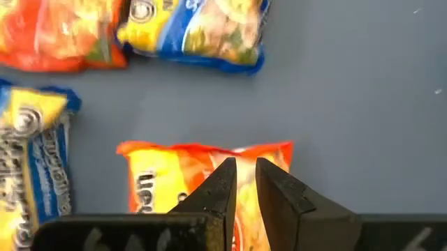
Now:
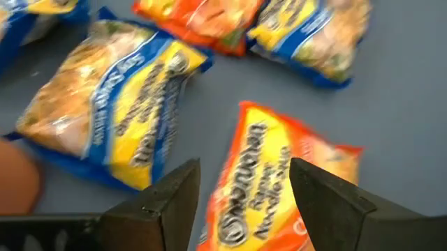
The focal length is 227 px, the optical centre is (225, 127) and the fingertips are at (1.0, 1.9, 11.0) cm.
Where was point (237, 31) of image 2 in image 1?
[102, 39]
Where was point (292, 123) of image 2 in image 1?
[192, 149]
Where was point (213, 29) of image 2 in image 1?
[72, 46]
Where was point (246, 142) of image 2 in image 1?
[138, 199]
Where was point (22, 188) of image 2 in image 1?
out of view
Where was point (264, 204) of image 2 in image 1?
out of view
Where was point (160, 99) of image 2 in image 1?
[19, 180]
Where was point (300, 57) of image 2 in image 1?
[192, 48]
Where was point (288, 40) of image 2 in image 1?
[173, 27]
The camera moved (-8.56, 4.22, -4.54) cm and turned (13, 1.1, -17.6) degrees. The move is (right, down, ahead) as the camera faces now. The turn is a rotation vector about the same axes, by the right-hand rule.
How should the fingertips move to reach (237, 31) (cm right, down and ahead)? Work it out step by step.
In image 1: (102, 39)
Lens distortion: small
Without the rotation = (102, 39) rotated by (-13, -1.1, 17.6) degrees = (129, 62)
Shift in x = 129 - 237 = -108 px
Pixels from centre = 129 - 225 = -96 px
Depth = (focal length * move right - pixels from centre * move ahead) / shift = (227 * (-8.56) - (-96) * (-4.54)) / (-108) = (-1943.12 - 435.84) / (-108) = -2378.96 / (-108) = 22.0 cm
Right of the camera = (x - centre x) * depth / focal length = (237 - 225) * 22.0 / 227 = 1.2 cm
Down from the camera = (y - centre y) * depth / focal length = (31 - 127) * 22.0 / 227 = -9.3 cm
From the fingertips = (right, down, depth) - fingertips = (1.2, -9.3, 22.0) - (1.0, 1.9, 11.0) = (0.2, -11.2, 11.0) cm
Between the fingers? no
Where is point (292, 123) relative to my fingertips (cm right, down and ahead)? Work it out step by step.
In image 1: (192, 149)
Lens distortion: small
Without the rotation = (192, 149) rotated by (-13, -1.1, 17.6) degrees = (173, 190)
Shift in x = 173 - 292 = -119 px
Pixels from centre = 173 - 225 = -52 px
Depth = (focal length * move right - pixels from centre * move ahead) / shift = (227 * (-8.56) - (-52) * (-4.54)) / (-119) = (-1943.12 - 236.08) / (-119) = -2179.2 / (-119) = 18.3 cm
Right of the camera = (x - centre x) * depth / focal length = (292 - 225) * 18.3 / 227 = 5.4 cm
Down from the camera = (y - centre y) * depth / focal length = (123 - 127) * 18.3 / 227 = -0.3 cm
From the fingertips = (right, down, depth) - fingertips = (5.4, -0.3, 18.3) - (1.0, 1.9, 11.0) = (4.4, -2.2, 7.3) cm
Between the fingers? no
